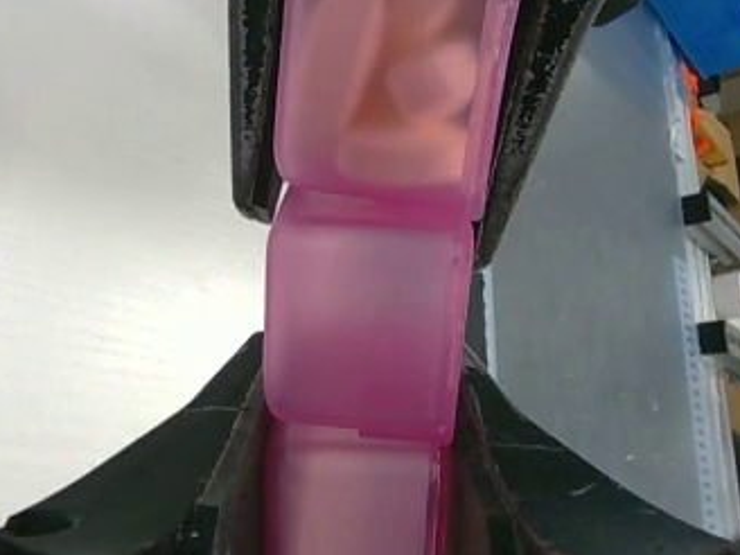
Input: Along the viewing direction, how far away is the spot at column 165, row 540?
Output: About 7 centimetres.
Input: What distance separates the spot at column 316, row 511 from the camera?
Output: About 11 centimetres.
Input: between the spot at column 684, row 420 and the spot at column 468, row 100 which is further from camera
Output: The spot at column 684, row 420.
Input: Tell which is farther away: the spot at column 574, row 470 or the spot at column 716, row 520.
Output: The spot at column 716, row 520.
